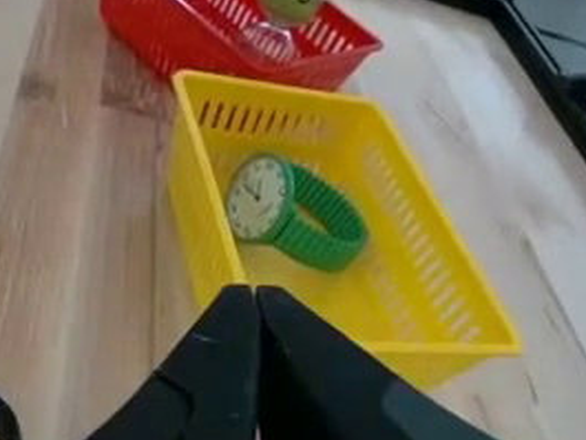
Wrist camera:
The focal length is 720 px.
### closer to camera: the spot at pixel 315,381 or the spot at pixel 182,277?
The spot at pixel 315,381.

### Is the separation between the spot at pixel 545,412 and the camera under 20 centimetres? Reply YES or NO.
NO.

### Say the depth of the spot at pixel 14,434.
Approx. 21.4 centimetres.

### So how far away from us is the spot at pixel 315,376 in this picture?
Approx. 7.6 centimetres.

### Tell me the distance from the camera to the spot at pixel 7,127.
Approx. 33.5 centimetres.

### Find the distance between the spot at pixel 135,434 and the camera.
Approx. 6.2 centimetres.

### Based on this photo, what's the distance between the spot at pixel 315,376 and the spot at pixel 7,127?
Approx. 30.1 centimetres.

